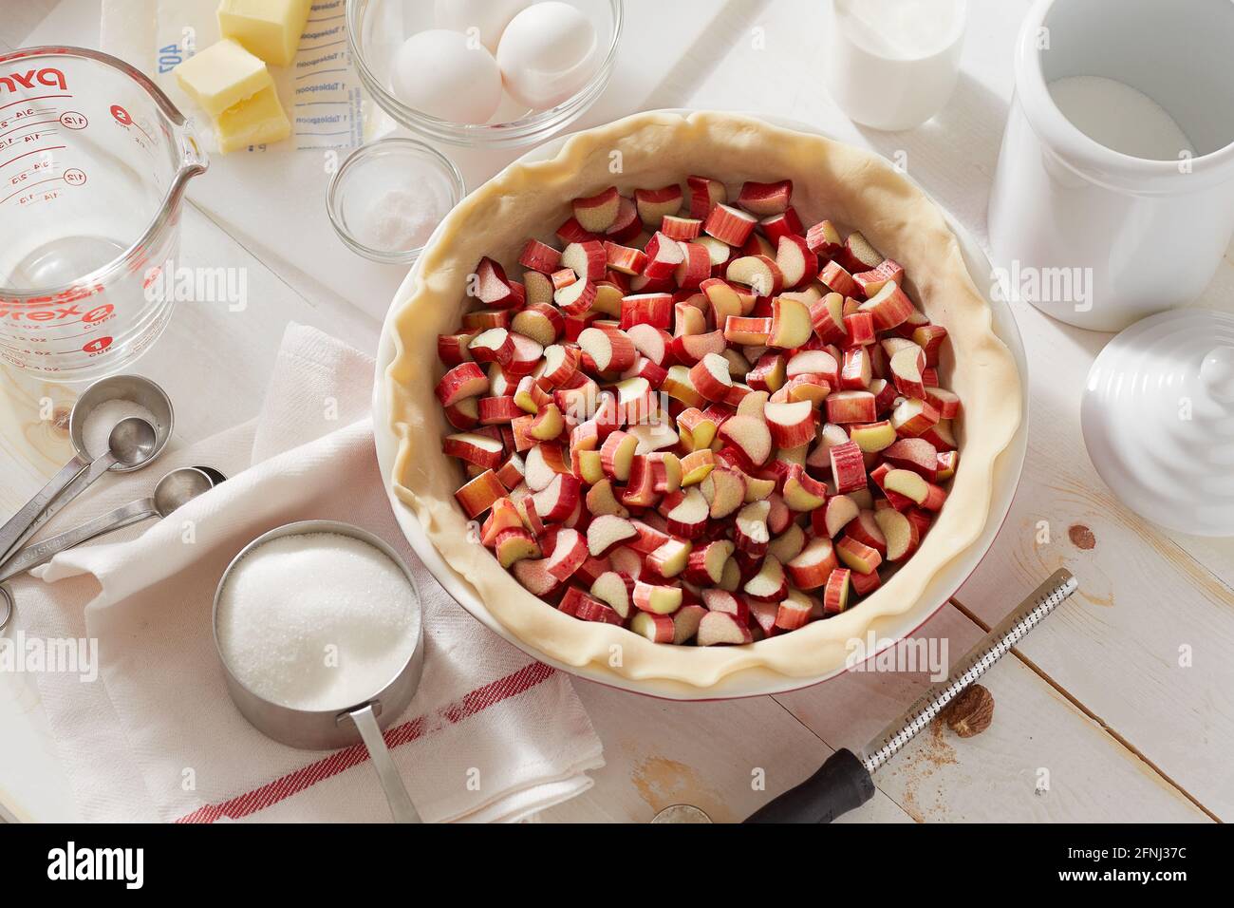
Estimate depth: the small glass bowl of salt at (393, 198). I need it in mm. Just the number.
=> 868
Estimate depth: the unbaked pie crust. I need it in mm. Just the number.
=> 812
Estimate depth: the white kitchen towel. I need it in mm. Just the number.
=> 788
Estimate depth: the white ceramic pie dish. I need it in mm. Just the number.
=> 720
Estimate depth: the white egg at (447, 77). I need it in mm. Just the number.
=> 845
Estimate depth: the metal measuring cup at (345, 715). I need it in mm. Just the number.
=> 745
